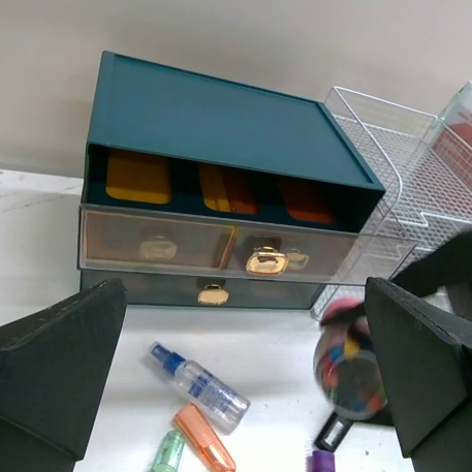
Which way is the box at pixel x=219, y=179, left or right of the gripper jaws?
left
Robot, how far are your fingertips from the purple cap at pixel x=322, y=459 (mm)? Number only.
371
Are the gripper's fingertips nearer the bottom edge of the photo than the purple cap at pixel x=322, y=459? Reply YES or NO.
NO
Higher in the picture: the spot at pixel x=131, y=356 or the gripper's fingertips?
the gripper's fingertips
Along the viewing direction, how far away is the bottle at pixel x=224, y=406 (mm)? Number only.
444
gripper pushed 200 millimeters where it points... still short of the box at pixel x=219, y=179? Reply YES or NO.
YES
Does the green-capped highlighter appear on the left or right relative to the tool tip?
left
